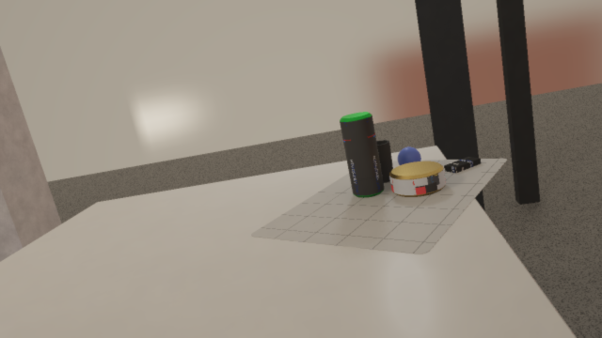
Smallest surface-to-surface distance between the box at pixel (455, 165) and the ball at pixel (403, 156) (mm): 48mm
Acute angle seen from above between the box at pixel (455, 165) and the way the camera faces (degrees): 66°
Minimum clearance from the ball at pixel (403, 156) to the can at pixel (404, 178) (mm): 53mm
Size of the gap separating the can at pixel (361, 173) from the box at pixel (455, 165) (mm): 118mm
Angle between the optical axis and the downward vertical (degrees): 76°
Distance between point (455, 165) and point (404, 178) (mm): 135mm
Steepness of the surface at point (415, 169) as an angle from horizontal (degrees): 0°
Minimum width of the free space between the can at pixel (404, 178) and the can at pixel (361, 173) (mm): 13mm
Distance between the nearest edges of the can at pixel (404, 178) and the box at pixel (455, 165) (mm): 43mm
